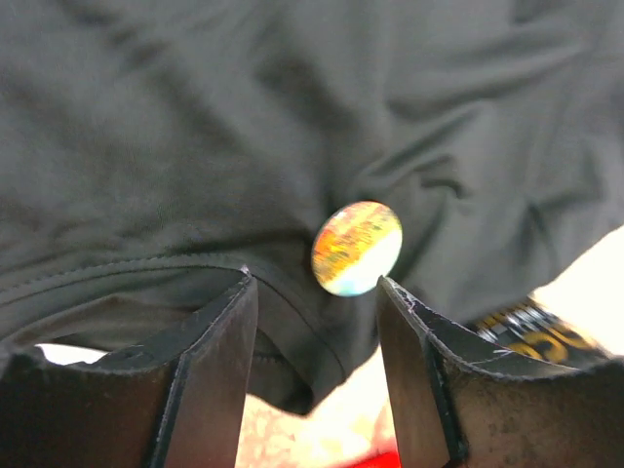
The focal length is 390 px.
Of the brooch near (357, 248) and pixel (103, 109), the more distant from the viewpoint is the brooch near (357, 248).
Depth-wise, of pixel (349, 353) and pixel (388, 76), the nearer is pixel (388, 76).
Of pixel (292, 94) and pixel (292, 448), the one nearer the lens is pixel (292, 94).
The z-distance from the camera to pixel (353, 210) is 15.8 cm.
The distance from the camera to pixel (258, 187) comes out to 14.3 cm.
The straight-line distance between pixel (258, 187) and the brooch near (357, 248) is 4.7 cm.
A string stretched from pixel (349, 353) to pixel (292, 94) would measure 11.8 cm.
The direct distance between pixel (292, 448) and pixel (388, 76) works out to 19.6 cm.
